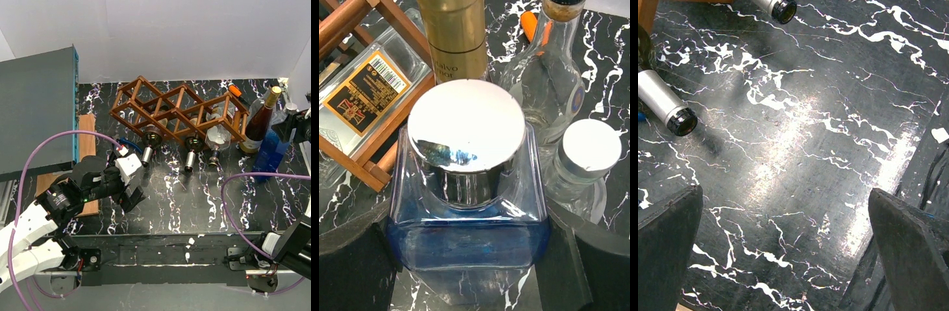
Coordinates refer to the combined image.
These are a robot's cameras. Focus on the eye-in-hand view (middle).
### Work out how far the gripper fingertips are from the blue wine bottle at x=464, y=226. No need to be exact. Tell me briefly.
5 centimetres away.

